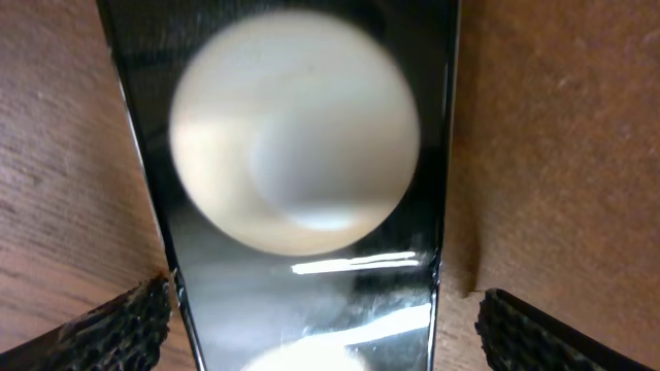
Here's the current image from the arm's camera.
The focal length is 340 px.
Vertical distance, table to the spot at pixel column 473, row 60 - 0mm
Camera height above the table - 85mm
